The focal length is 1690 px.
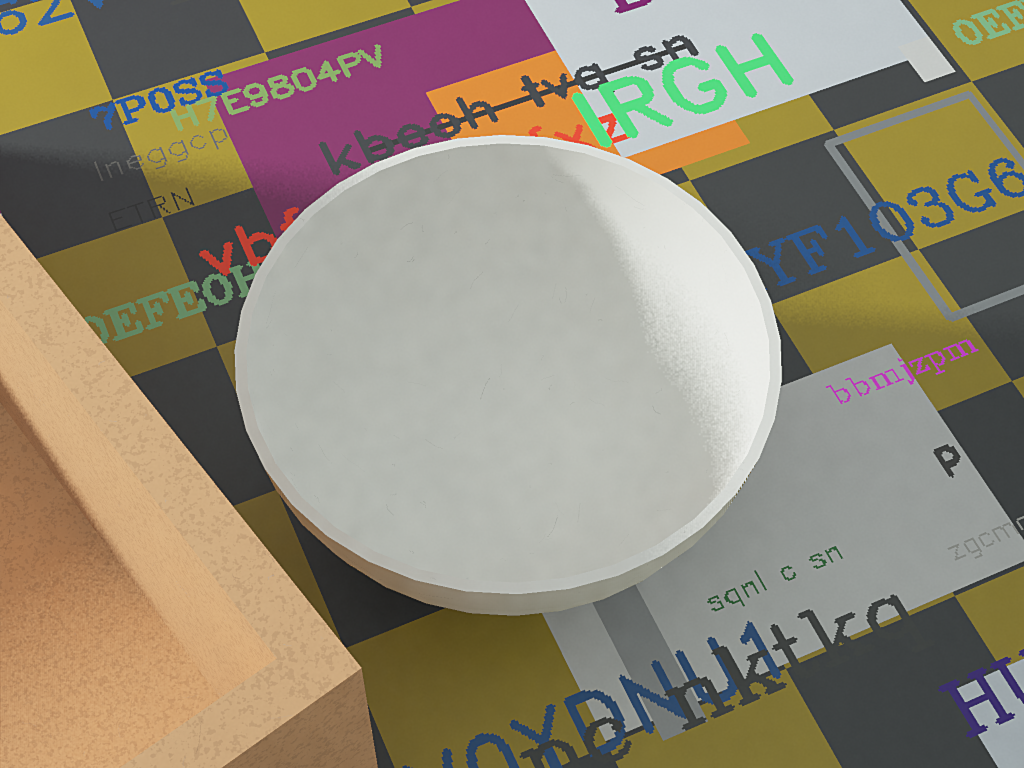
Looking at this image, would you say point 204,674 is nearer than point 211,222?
Yes

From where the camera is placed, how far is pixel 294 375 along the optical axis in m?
0.464

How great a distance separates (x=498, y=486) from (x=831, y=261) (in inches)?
5.21

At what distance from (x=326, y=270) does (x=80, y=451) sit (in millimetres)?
101

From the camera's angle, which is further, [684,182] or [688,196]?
[684,182]

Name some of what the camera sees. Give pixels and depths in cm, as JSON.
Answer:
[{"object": "bowl", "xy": [508, 372], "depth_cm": 49.7}]

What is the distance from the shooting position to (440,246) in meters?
0.491

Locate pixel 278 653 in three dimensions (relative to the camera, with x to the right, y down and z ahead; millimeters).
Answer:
(-45, 52, 325)

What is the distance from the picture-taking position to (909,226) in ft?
1.748

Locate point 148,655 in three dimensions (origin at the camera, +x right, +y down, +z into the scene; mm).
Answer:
(-97, 72, 450)

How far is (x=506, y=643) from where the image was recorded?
0.456 meters

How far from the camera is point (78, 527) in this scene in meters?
0.470

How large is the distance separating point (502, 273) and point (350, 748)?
7.26 inches

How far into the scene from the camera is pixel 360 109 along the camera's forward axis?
55.6cm

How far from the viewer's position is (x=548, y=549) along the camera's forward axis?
46.5 cm

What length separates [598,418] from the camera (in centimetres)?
48.9

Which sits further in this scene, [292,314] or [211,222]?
[211,222]

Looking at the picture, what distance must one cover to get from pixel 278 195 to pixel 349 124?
36 mm
